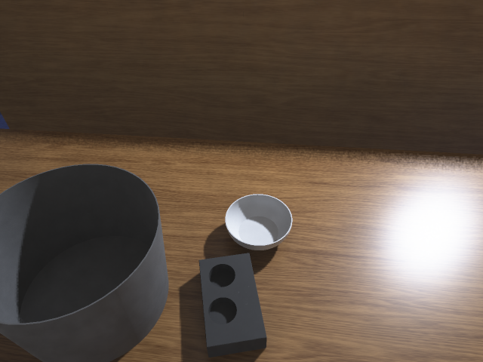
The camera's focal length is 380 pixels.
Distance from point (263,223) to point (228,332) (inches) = 8.1
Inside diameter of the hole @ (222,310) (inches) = 1.5
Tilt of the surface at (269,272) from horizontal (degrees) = 0
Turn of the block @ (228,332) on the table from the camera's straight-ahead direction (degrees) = 8
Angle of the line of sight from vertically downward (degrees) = 46
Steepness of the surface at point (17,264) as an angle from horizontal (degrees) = 85
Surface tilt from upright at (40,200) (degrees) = 4
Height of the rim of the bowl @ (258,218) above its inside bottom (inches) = 1.3
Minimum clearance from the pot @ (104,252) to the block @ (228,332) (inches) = 1.8
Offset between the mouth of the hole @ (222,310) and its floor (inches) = 0.6
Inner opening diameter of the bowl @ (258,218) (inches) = 4.0
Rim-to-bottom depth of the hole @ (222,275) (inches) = 0.8
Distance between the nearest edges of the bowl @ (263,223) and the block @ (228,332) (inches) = 0.4
